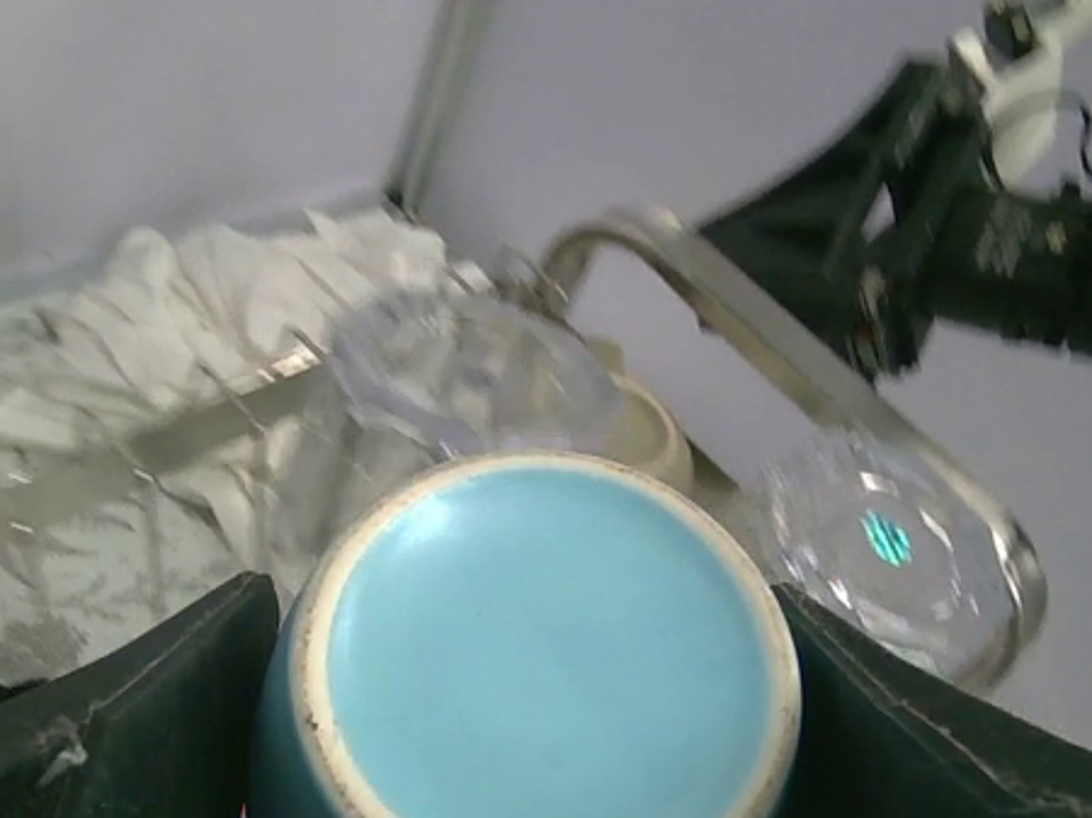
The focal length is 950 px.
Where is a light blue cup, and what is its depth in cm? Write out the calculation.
Location: (530, 717)
Opposite edges: (256, 754), (792, 754)
Size in the image = 792 - 256 = 536 px
Physical size ≈ 6.1 cm
Distance = focal length × physical size / size in the image = 950 × 6.1 / 536 = 10.8 cm
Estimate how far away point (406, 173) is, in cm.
96.5
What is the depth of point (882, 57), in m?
0.616
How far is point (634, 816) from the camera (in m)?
0.099
